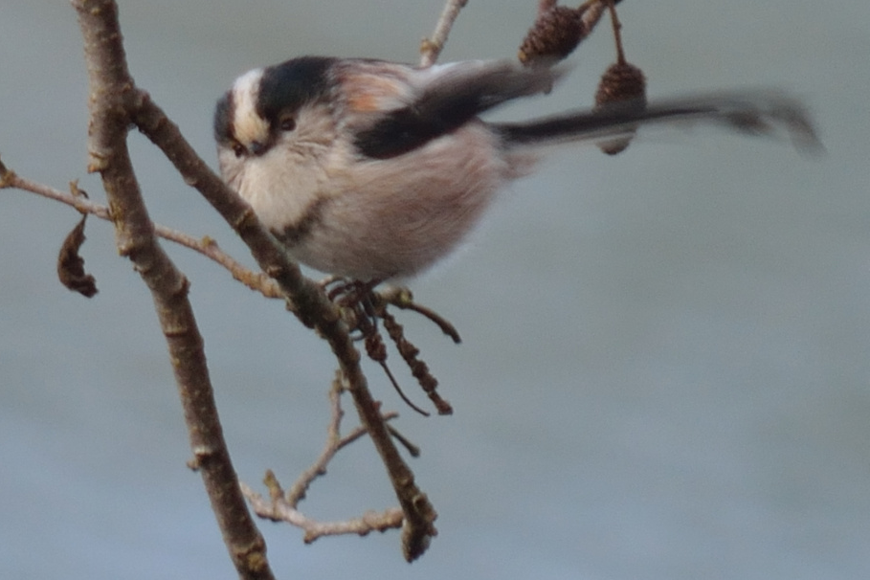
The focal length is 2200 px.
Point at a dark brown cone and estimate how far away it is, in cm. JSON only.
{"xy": [619, 91], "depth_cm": 43.2}
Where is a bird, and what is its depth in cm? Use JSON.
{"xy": [419, 148], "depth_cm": 48.0}
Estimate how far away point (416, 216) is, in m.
0.47
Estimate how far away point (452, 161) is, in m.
0.48
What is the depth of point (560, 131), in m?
0.49
